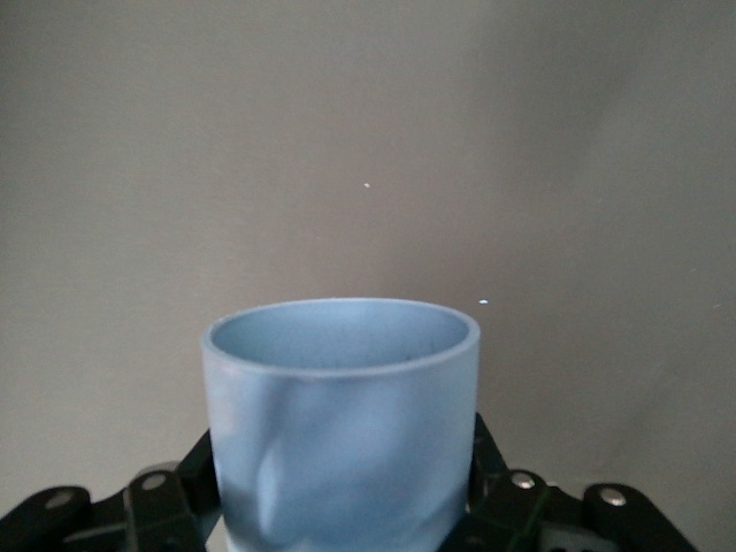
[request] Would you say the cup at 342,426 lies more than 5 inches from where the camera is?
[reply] no
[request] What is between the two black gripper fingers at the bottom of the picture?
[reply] It is a light-blue cup.
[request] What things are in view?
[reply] A light-blue cup, black gripper fingers, a plain grey surface
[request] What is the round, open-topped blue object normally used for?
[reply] It is normally used for holding drinks.
